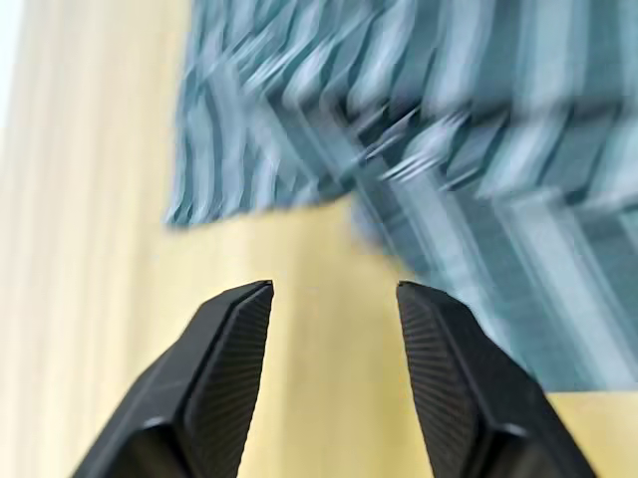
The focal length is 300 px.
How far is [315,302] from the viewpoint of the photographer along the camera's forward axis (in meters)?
0.18

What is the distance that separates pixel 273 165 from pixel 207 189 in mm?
67

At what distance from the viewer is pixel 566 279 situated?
127 mm

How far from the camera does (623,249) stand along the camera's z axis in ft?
0.39

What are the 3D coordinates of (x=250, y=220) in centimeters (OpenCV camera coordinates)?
(-5.2, -2.7, 21.4)

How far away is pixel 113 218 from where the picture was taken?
12.11 inches

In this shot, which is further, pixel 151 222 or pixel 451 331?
pixel 151 222

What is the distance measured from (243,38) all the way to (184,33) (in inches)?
3.29

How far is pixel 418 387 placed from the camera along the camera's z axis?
78 mm

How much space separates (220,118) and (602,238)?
25.1cm

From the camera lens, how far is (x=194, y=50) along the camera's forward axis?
267 millimetres

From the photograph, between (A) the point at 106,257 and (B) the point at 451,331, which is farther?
(A) the point at 106,257

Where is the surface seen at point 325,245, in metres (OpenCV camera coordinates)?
(0.001, -0.008, 0.181)

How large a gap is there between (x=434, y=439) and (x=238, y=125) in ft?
0.76

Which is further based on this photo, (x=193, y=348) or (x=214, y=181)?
(x=214, y=181)

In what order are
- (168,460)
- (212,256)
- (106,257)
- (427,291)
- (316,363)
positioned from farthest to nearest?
(106,257), (212,256), (316,363), (427,291), (168,460)

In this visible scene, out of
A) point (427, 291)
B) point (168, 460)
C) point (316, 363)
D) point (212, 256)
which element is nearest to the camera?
point (168, 460)

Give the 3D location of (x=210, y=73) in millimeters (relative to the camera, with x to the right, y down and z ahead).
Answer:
(-95, -156, 253)

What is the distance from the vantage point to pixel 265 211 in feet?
0.68

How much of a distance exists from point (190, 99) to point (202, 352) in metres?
0.27

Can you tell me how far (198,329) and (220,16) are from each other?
0.30m

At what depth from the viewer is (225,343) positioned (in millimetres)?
64

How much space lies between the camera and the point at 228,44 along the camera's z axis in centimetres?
24.4
